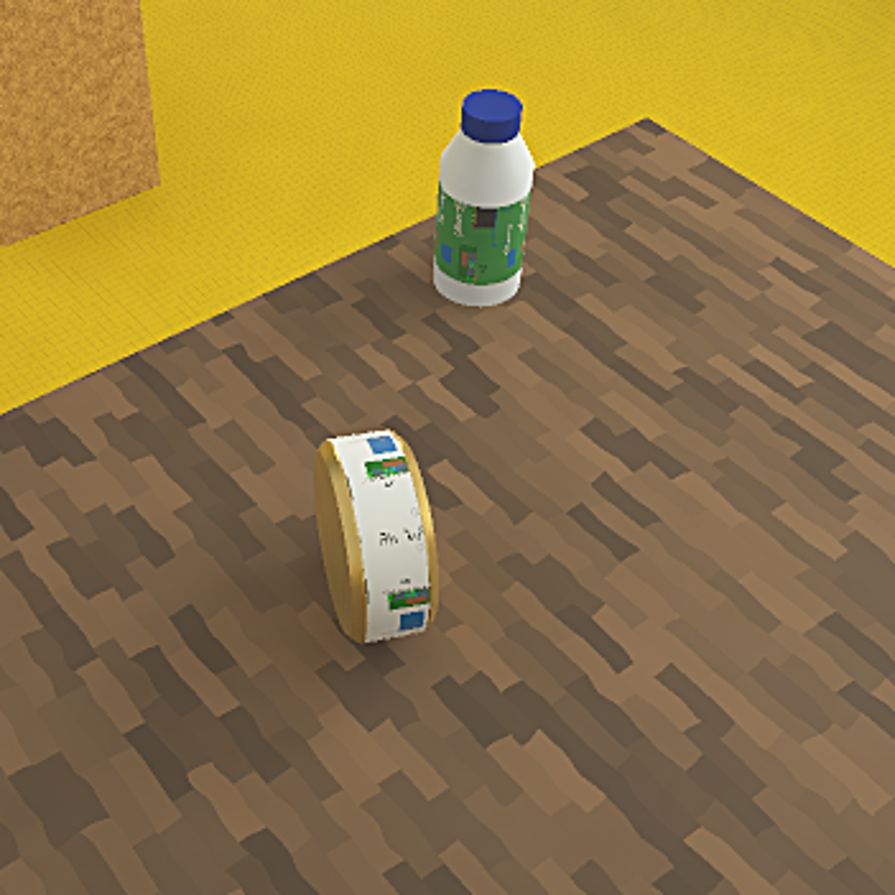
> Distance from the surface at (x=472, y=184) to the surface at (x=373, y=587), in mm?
248 mm
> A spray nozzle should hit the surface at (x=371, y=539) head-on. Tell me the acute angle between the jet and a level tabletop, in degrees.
49 deg
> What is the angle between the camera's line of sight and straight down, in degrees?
44 deg
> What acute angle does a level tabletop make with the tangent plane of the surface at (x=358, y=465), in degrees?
3 deg
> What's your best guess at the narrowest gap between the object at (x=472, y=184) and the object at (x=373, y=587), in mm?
163 mm
